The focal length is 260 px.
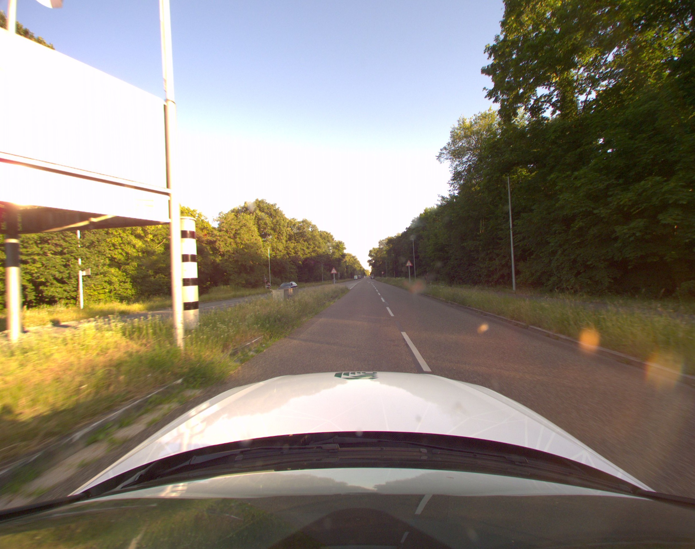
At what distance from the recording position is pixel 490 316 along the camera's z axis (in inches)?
371

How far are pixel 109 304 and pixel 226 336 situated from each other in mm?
25433

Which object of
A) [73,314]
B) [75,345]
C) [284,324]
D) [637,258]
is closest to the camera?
[75,345]

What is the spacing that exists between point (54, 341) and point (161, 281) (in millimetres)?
28976

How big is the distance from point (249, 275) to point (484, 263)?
150 ft

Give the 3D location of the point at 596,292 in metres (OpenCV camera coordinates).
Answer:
(11.32, 0.87, 12.04)

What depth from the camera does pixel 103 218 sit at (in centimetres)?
477

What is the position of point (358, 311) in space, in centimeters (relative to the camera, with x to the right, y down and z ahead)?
(27, 168, 1149)

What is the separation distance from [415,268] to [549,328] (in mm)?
48984

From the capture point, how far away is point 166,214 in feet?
14.8

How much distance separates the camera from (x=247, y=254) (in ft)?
158

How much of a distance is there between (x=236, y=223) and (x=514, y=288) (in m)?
44.7

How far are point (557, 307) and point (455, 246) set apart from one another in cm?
2008

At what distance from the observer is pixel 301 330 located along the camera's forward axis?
764 centimetres

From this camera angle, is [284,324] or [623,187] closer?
[284,324]

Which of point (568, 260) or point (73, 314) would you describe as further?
point (73, 314)

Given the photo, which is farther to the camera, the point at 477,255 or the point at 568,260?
the point at 477,255

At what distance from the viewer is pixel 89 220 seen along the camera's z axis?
4836 mm

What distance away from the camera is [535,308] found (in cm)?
759

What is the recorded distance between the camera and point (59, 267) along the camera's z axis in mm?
21341

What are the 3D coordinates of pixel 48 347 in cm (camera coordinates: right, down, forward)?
(-493, 120, 422)

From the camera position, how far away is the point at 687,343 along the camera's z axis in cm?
402

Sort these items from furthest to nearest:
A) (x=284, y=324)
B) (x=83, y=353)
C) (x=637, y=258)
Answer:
(x=637, y=258) → (x=284, y=324) → (x=83, y=353)
